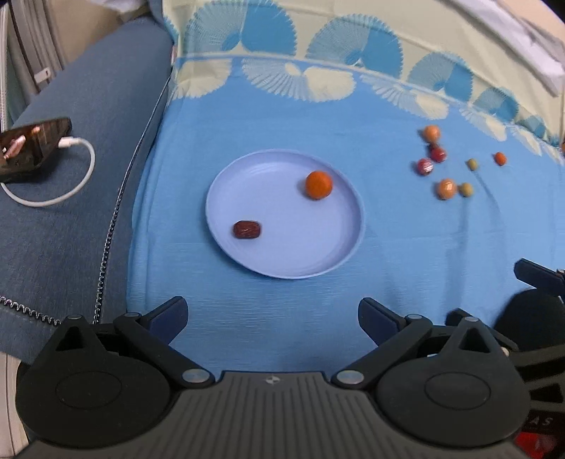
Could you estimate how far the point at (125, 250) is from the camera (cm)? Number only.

27.1

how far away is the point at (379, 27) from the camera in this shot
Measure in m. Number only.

0.464

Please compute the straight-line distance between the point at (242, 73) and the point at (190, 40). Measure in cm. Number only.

15.1

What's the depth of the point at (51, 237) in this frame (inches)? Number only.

6.4

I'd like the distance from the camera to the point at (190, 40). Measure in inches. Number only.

17.6

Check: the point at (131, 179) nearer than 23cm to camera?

no

